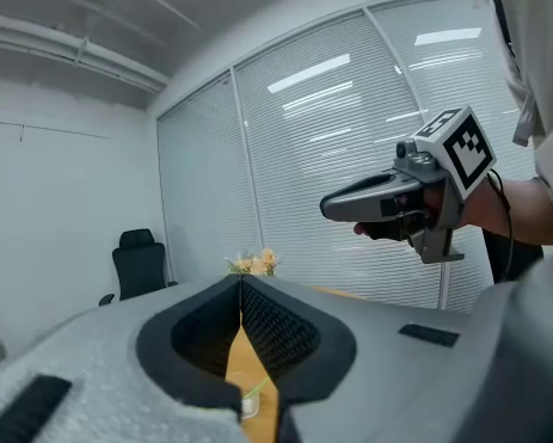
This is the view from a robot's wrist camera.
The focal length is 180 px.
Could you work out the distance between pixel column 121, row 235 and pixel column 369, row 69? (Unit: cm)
I get 247.6cm.
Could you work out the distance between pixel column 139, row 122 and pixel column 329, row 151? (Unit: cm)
I get 217.8cm.
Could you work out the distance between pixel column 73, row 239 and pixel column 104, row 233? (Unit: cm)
I get 31.1cm.
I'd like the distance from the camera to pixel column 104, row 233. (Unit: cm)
Somewhere near 129.2cm.
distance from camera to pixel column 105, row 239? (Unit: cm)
Approximately 130.4cm.
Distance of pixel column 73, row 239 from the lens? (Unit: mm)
About 1018mm from the camera.
